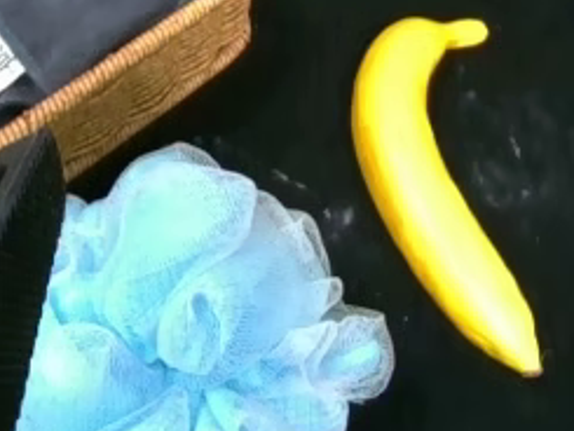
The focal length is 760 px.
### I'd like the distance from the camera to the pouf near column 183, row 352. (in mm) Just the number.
229

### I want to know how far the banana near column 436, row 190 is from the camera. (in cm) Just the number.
34.2

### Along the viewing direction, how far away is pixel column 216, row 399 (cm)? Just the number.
23.4

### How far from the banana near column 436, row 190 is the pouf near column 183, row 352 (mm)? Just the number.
159

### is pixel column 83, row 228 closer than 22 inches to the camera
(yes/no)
yes

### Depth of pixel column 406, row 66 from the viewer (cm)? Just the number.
36.5

